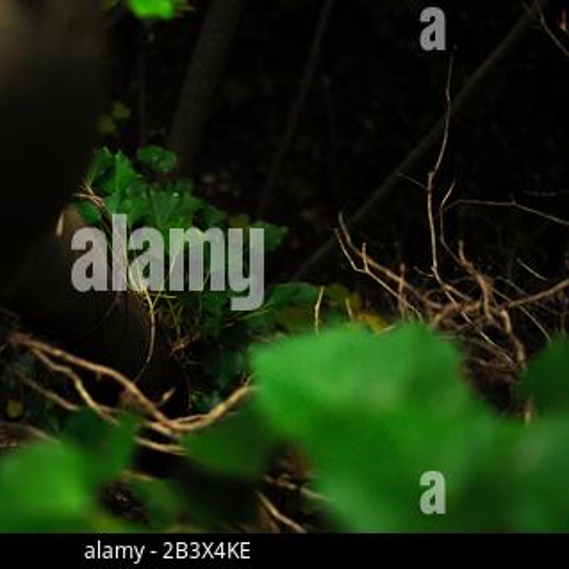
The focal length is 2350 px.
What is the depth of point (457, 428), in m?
0.737
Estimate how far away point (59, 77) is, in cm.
88.4
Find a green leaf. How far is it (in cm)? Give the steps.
Position in the image: (386, 427)
Endpoints: (261, 348), (503, 498)
Apparent size = √((503 - 261)² + (498 - 348)²) = 285 px
Physical size ≈ 9.0 cm
Depth = focal length · physical size / apparent size = 2350 · 9.0 / 285 = 74.2 cm
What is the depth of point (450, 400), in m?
0.756
